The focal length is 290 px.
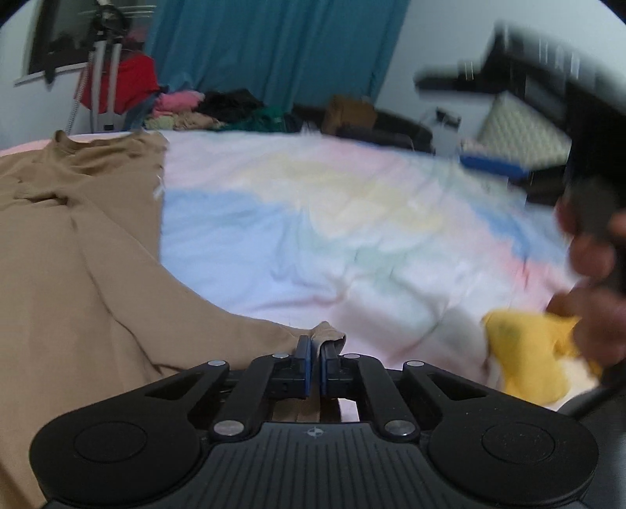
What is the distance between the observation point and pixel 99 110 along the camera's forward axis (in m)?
0.865

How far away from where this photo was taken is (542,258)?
55.0 cm

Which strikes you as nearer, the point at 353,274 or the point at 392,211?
the point at 353,274

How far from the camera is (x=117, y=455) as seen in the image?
0.040 m

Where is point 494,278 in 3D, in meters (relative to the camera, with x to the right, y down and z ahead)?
(0.276, 0.014, 0.385)

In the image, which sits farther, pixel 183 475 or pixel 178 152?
pixel 178 152

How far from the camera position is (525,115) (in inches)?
36.38

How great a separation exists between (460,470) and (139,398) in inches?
3.14

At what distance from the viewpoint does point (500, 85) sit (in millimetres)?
103

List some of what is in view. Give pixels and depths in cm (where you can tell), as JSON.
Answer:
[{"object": "tan garment", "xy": [78, 266]}, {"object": "bedsheet", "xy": [313, 219], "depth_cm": 33.0}]

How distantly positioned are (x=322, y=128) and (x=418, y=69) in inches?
32.04

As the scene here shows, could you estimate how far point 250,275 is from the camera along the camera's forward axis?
0.760 ft

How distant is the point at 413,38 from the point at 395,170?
5.609 ft

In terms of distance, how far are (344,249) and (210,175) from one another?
8.31 inches

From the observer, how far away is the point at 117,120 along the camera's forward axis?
0.965m

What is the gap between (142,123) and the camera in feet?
3.579

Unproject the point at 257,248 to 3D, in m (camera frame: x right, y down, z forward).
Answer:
(-0.053, -0.020, 0.257)

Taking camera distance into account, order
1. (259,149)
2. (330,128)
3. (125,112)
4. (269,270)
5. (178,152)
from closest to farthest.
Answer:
(269,270)
(178,152)
(259,149)
(125,112)
(330,128)
